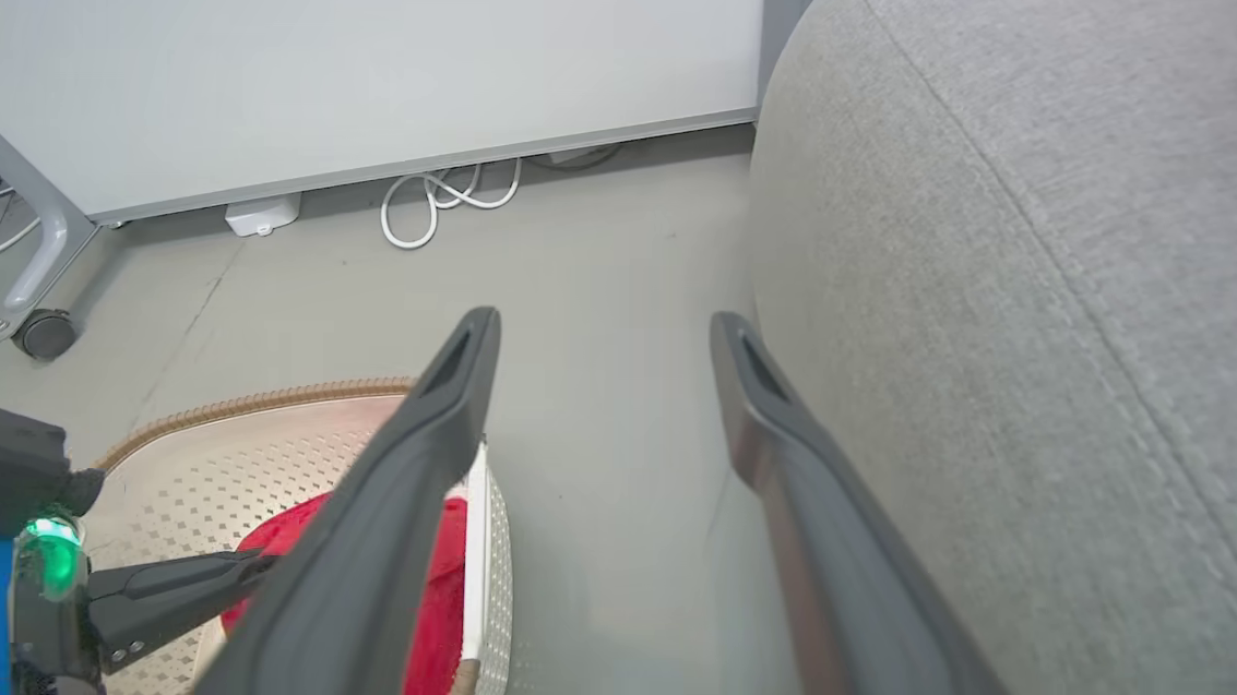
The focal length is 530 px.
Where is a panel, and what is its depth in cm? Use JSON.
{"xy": [352, 42], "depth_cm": 55.3}
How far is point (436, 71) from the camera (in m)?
0.58
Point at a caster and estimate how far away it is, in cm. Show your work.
Pixel: (44, 333)
Endpoints: (30, 356), (65, 311)
Apparent span = √((65 − 30)² + (356 − 311)²) = 57 px
Real span ≈ 6.5 cm
Distance from the camera = focal length × real span ÷ apparent span = 530 × 6.5 ÷ 57 = 60.4 cm
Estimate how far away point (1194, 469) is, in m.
0.10
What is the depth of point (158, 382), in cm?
59.3
